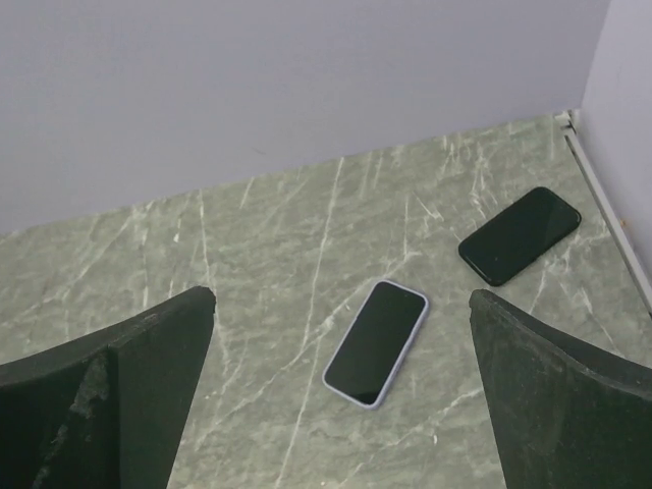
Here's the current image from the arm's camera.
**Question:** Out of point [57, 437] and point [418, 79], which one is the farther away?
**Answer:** point [418, 79]

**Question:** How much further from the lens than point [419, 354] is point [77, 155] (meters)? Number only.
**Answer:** 0.160

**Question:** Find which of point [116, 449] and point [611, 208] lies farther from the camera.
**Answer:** point [611, 208]

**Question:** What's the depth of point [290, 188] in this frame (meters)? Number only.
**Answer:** 0.695

